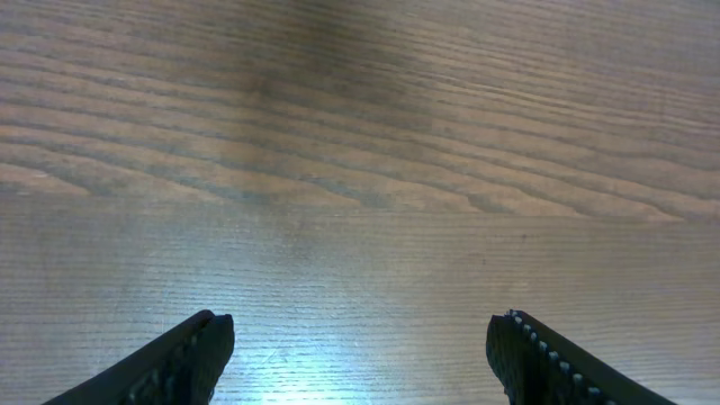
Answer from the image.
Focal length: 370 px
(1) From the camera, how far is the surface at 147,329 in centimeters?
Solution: 21.6 cm
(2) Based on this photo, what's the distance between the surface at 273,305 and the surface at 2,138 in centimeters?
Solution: 17.6 cm
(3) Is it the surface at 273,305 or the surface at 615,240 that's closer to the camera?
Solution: the surface at 273,305
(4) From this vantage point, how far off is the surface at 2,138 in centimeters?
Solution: 19.9 cm
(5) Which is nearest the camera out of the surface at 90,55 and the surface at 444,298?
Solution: the surface at 90,55
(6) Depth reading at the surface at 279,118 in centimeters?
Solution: 23.4 cm
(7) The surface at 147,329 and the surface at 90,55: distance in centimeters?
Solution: 16.3 cm
